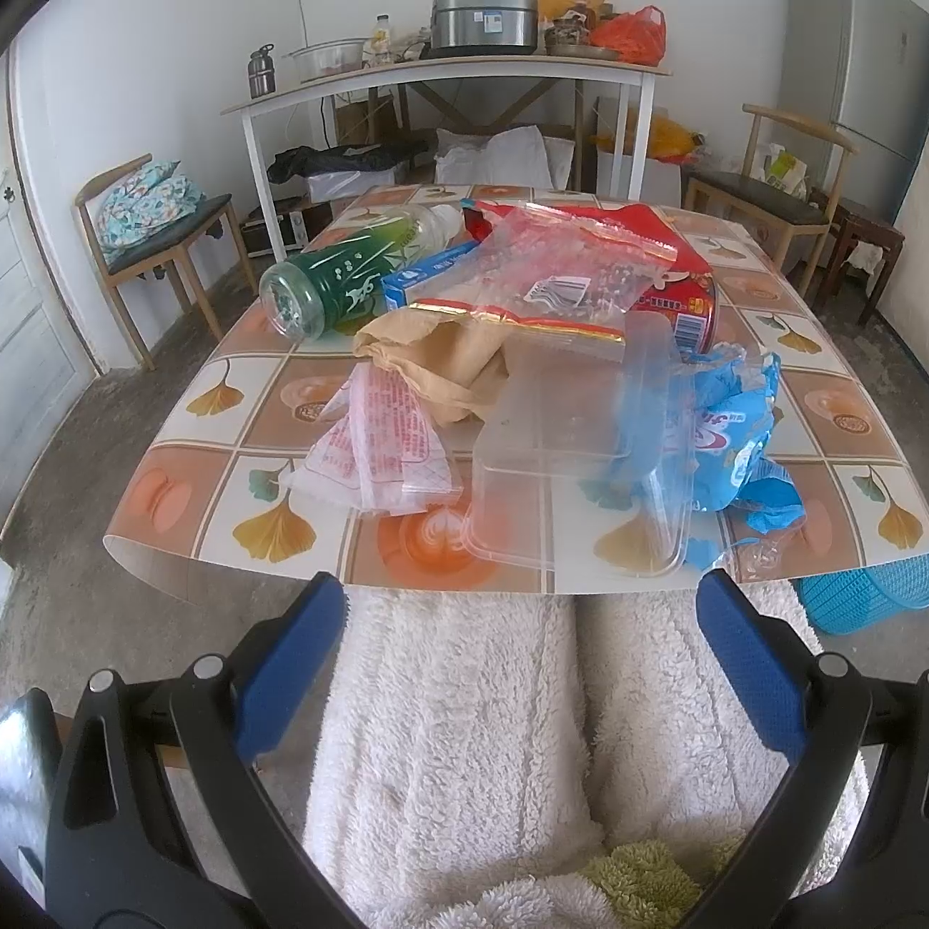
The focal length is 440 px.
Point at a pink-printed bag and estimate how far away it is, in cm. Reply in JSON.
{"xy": [382, 444], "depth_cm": 21.1}
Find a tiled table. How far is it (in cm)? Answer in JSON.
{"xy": [181, 529], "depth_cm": 20.2}
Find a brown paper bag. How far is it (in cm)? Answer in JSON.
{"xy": [434, 351], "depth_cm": 24.2}
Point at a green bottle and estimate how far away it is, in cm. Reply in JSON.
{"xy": [333, 282], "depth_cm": 29.6}
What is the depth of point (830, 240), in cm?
122.4
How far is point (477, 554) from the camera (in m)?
0.210
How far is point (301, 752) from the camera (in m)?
0.515
